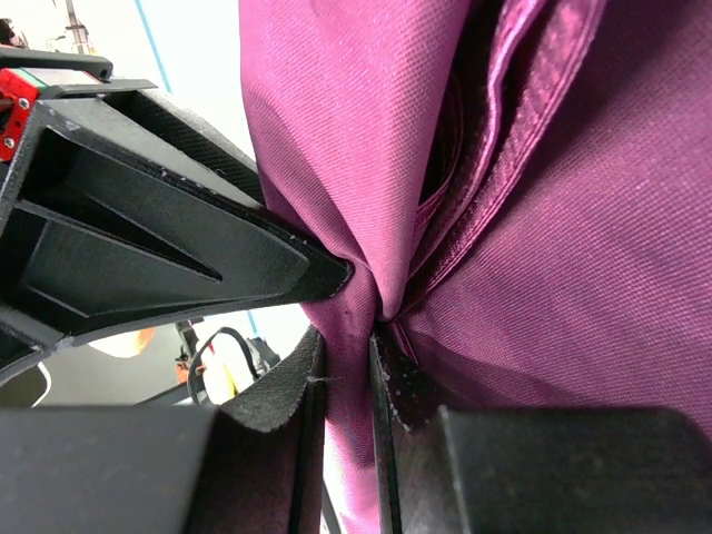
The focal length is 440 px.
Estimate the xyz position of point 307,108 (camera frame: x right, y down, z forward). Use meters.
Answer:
(-0.010, -0.033, 0.091)

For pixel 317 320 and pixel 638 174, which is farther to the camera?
pixel 317 320

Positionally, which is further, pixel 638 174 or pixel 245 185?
pixel 245 185

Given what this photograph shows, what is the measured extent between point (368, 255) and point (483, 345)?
3.5 cm

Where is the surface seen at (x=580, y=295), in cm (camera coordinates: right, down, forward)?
(4.2, 0.5, 8.0)

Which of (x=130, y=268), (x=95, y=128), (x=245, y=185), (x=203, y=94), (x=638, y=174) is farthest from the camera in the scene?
(x=203, y=94)

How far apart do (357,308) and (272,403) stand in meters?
0.056

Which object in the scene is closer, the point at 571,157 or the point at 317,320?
the point at 571,157

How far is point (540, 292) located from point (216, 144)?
0.340 ft

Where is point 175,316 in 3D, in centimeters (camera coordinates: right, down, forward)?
(-5.0, 1.4, 12.2)

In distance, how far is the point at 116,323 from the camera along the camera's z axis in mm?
120

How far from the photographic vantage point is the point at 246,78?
0.101 metres

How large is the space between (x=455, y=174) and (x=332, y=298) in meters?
0.053

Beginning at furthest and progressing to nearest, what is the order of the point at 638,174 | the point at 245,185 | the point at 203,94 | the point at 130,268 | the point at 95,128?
the point at 203,94 > the point at 245,185 > the point at 130,268 > the point at 95,128 > the point at 638,174

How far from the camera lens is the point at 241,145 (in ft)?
0.707

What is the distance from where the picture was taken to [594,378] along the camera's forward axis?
0.277ft

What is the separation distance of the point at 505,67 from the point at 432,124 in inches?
0.58

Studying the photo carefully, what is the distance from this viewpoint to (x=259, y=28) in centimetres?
8.9

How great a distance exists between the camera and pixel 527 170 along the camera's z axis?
79mm

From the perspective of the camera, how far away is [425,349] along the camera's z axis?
0.126 metres

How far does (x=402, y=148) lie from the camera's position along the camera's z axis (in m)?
0.079

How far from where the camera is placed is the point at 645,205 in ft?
0.214

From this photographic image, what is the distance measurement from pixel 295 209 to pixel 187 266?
0.107 feet
